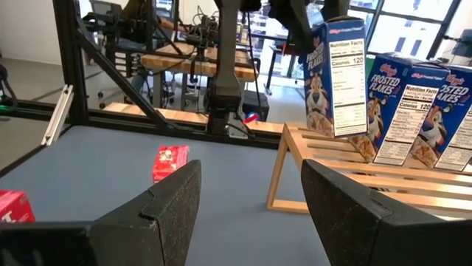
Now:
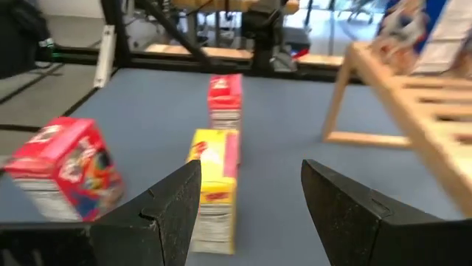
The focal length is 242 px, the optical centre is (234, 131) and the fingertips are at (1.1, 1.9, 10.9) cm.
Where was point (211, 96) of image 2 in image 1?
[155, 168]
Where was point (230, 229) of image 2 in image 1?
out of view
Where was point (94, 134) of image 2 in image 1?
[22, 207]
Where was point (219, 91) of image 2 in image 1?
[164, 163]
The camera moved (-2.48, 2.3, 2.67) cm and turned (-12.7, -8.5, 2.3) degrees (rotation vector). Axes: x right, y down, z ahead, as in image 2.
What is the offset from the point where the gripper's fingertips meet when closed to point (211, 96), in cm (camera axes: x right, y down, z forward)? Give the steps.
In image 1: (155, 168)
Lens distortion: small
With the camera's turn undone = (155, 168) rotated by (12.7, 8.5, -2.3) degrees = (194, 116)
Parallax in y = 116 - 96 = 20 px
Pixels from centre = 116 - 131 = -15 px
Depth = (focal length * move down - pixels from centre * move ahead) / parallax = (242 * 2.3 - (-15) * 2.67) / 20 = (556.6 - (-40.05)) / 20 = 596.65 / 20 = 29.8 cm
Right of the camera = (x - centre x) * depth / focal length = (211 - 234) * 29.8 / 242 = -2.8 cm
Down from the camera = (y - centre y) * depth / focal length = (96 - 131) * 29.8 / 242 = -4.3 cm
Offset = (right, down, depth) - fingertips = (-2.8, -4.3, 29.8) - (1.1, 1.9, 10.9) = (-3.9, -6.2, 18.9) cm
Between the fingers? no
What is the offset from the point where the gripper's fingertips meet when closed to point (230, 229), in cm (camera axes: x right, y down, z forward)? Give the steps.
In image 1: out of view, so can't triangulate
Depth ≈ 23.0 cm
Right of the camera = (x - centre x) * depth / focal length = (230 - 234) * 23.0 / 242 = -0.4 cm
Down from the camera = (y - centre y) * depth / focal length = (229 - 131) * 23.0 / 242 = 9.3 cm
Offset = (right, down, depth) - fingertips = (-0.4, 9.3, 23.0) - (1.1, 1.9, 10.9) = (-1.5, 7.4, 12.1) cm
Between the fingers? no
